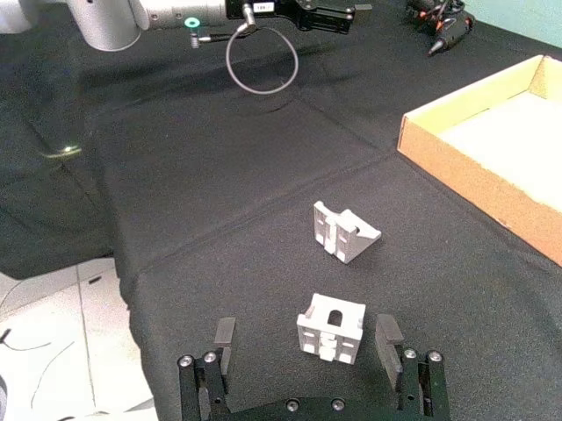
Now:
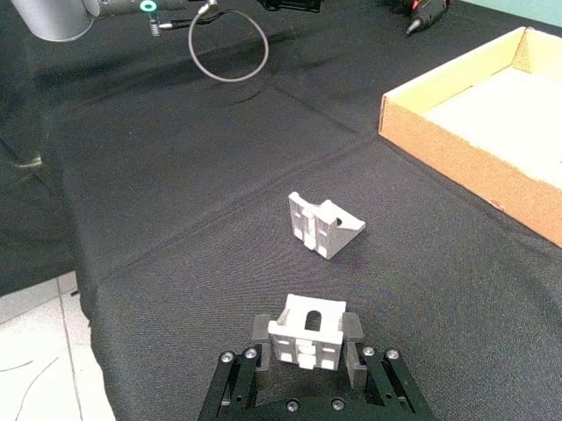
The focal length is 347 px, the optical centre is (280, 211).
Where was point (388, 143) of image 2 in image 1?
[406, 159]
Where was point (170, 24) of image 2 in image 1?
[209, 38]
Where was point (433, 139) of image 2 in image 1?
[448, 158]
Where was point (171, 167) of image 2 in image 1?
[204, 171]
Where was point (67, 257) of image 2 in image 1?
[89, 246]
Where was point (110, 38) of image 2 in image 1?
[147, 43]
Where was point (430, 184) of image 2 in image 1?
[443, 200]
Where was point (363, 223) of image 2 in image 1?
[379, 232]
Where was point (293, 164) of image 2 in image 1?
[317, 174]
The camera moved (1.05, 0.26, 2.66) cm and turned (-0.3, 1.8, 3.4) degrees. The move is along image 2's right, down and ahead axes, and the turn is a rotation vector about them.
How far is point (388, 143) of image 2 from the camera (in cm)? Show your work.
In image 1: (406, 159)
Lens distortion: small
Without the rotation = (406, 159) rotated by (0.3, -1.8, -3.4) degrees = (391, 151)
Disparity in y = 151 − 143 = 8 px, too small to triangulate
Depth by eye ≈ 31.0 cm
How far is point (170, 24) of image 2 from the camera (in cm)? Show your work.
In image 1: (209, 38)
Lens distortion: small
Without the rotation = (209, 38) rotated by (0.3, -1.8, -3.4) degrees = (187, 39)
Disparity in x = 187 − 170 = 17 px
Pixels from centre = 187 − 280 = -93 px
Depth = (focal length × move right − pixels from centre × move ahead) / disparity = (347 × 1.05 − (-93) × 2.66) / 17 = (364.35 − (-247.38)) / 17 = 611.73 / 17 = 36.0 cm
